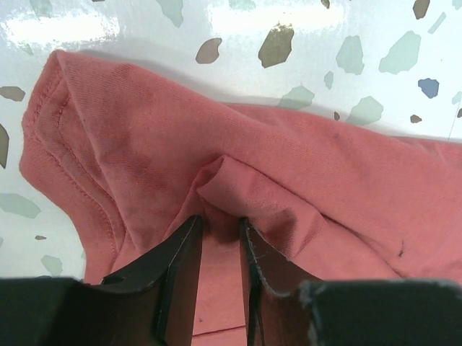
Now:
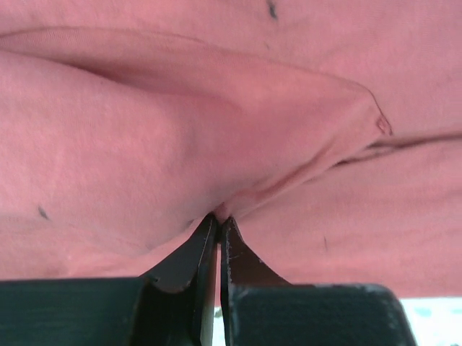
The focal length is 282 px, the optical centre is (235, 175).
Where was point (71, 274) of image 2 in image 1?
out of view
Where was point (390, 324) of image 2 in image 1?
on the gripper
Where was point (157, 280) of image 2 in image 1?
on the gripper
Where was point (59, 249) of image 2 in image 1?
out of view
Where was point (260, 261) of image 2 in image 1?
on the gripper
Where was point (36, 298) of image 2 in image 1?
on the gripper
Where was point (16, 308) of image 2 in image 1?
on the gripper
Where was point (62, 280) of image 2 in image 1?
on the gripper
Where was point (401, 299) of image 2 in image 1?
out of view
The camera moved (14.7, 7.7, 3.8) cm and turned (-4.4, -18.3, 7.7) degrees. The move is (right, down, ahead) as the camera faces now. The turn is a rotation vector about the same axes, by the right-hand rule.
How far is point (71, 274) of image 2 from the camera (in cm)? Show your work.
Match in image 1: out of view, so can't triangulate
Estimated depth ≈ 19.9 cm
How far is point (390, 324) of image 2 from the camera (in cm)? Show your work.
Match in image 1: it moves with the camera, so can't triangulate
Estimated depth ≈ 3.1 cm
